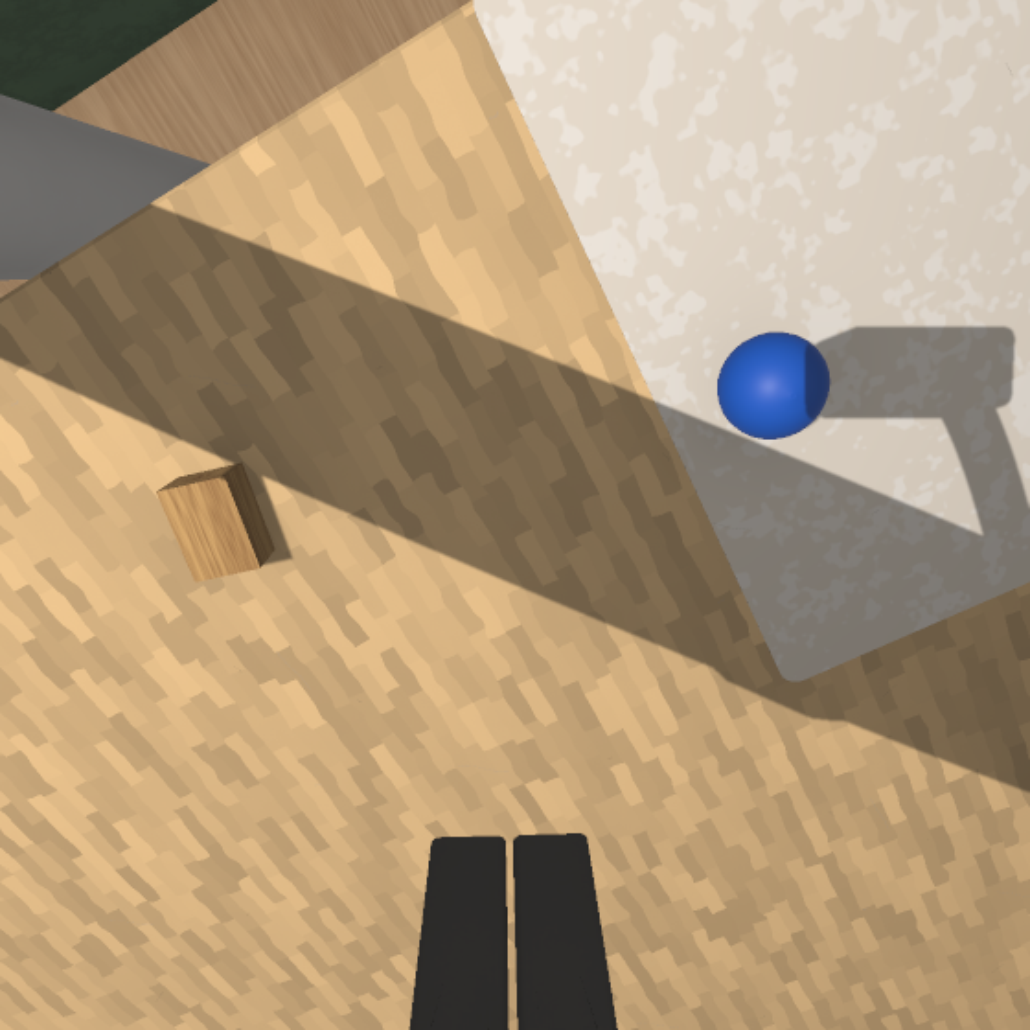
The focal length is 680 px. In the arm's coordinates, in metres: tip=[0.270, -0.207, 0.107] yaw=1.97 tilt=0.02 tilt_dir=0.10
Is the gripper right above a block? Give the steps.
Block: pixel (217, 523)
Spot straight below the gripper: (504, 473)
Error right in the picture ≈ -0.115 m
Error up in the picture ≈ -0.013 m
Picture right, in the arm's axes = (cos(yaw), sin(yaw)) = (cos(1.97), sin(1.97)) = (-0.389, 0.921)
Picture up, in the arm's axes = (-sin(yaw), cos(yaw)) = (-0.921, -0.389)
Move = error right · picture right + error up · picture up = -0.115 · (-0.389, 0.921) + (-0.013) · (-0.921, -0.389) = (0.057, -0.101) m
New position = tip + move = (0.270, -0.207) + (0.057, -0.101) = (0.327, -0.308) m
Length of the move = √(0.057² + (-0.101)²) = 0.116 m
Lined up (within 0.02 m)? 0.116 ≥ 0.02, so no
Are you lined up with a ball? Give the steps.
Ball: pixel (773, 385)
Spot straight below the gripper: (504, 473)
Error right in the picture ≈ 0.094 m
Error up in the picture ≈ 0.043 m
Picture right, in the arm's axes = (cos(yaw), sin(yaw)) = (cos(1.97), sin(1.97)) = (-0.389, 0.921)
Picture up, in the arm's axes = (-sin(yaw), cos(yaw)) = (-0.921, -0.389)
Move = error right · picture right + error up · picture up = 0.094 · (-0.389, 0.921) + 0.043 · (-0.921, -0.389) = (-0.076, 0.070) m
New position = tip + move = (0.270, -0.207) + (-0.076, 0.070) = (0.194, -0.137) m
Length of the move = √((-0.076)² + 0.070²) = 0.103 m
Lined up (within 0.02 m)? 0.103 ≥ 0.02, so no
